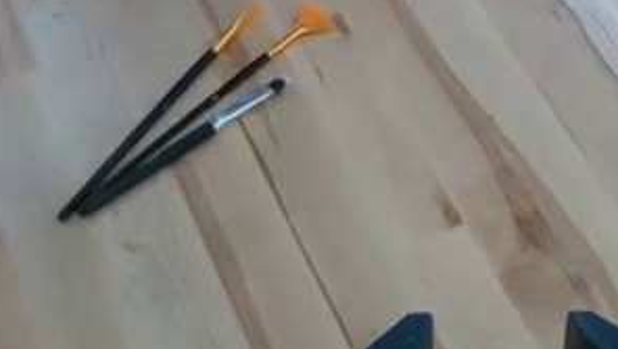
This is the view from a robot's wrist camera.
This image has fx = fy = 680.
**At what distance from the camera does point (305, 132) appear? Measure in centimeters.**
40.4 cm

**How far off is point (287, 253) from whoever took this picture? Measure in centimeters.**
36.8 cm

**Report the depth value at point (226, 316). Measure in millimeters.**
353 mm

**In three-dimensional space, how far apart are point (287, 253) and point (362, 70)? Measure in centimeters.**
12.8 cm

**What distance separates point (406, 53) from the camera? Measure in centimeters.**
43.1 cm

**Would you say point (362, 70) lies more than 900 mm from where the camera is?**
no

